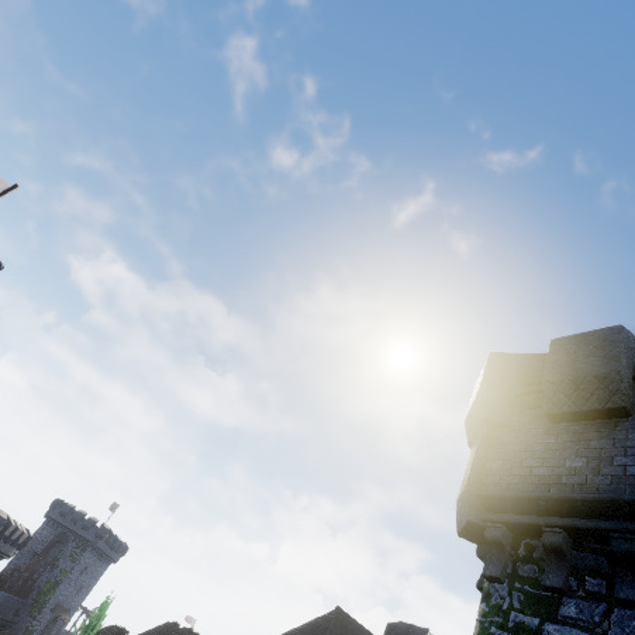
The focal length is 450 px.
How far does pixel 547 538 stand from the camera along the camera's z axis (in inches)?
275

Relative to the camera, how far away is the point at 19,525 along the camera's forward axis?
53.9m

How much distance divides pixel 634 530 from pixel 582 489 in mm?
914

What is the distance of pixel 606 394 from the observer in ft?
24.9

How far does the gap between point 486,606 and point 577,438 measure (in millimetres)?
3210

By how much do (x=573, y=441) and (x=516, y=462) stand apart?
1.07 m

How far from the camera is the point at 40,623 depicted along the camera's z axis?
6744 cm

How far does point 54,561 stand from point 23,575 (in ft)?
21.5

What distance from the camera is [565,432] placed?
26.3ft

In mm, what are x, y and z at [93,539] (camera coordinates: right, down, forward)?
(-35721, 35942, 72858)

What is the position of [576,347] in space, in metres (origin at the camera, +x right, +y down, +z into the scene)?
(5.06, 0.60, 8.63)

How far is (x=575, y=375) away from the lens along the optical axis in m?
8.15

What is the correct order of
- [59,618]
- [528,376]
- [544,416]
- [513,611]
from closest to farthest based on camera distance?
[513,611], [544,416], [528,376], [59,618]

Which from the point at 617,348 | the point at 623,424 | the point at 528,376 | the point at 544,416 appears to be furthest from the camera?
the point at 528,376

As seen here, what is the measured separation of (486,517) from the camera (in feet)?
25.9

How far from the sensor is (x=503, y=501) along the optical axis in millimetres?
7851

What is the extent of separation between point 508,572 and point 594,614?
4.59ft

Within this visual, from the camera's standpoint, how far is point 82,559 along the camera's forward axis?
71.9 meters

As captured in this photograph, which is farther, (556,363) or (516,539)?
(556,363)

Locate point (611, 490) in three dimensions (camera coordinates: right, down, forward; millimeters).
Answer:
(4503, 2657, 6731)

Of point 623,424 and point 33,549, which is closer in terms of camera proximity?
point 623,424

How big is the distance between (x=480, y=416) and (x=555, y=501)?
2.39 meters
